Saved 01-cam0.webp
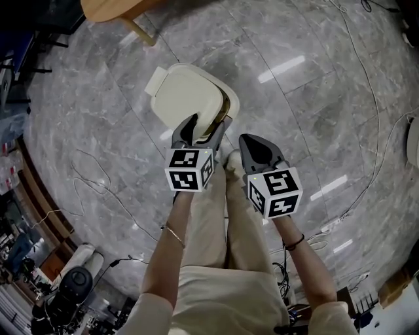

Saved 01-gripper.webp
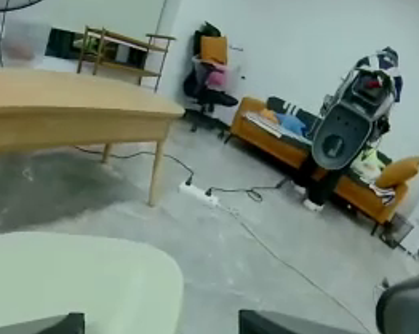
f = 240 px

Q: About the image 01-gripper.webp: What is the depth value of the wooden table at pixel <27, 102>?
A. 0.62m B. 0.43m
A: B
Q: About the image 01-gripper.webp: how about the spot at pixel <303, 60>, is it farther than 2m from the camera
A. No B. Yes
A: B
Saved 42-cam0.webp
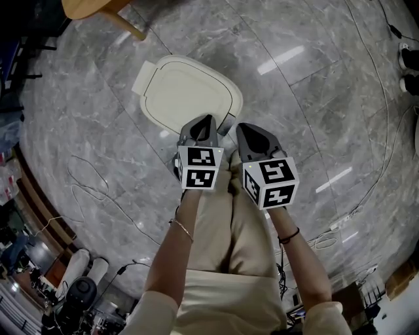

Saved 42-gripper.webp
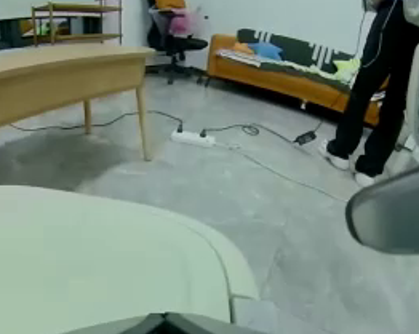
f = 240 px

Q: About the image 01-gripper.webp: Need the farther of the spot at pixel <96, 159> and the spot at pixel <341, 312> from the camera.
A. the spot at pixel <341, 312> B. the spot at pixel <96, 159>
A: B
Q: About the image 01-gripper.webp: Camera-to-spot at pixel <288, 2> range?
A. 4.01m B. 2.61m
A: B
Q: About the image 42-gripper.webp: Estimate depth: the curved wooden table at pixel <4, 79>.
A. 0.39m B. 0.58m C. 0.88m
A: A
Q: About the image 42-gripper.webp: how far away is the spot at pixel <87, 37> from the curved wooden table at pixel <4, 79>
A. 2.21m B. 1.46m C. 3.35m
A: B
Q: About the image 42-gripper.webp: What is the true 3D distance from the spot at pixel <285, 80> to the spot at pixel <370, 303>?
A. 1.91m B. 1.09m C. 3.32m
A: A
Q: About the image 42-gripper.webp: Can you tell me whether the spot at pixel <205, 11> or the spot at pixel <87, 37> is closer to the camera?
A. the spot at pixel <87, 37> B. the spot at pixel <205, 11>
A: A
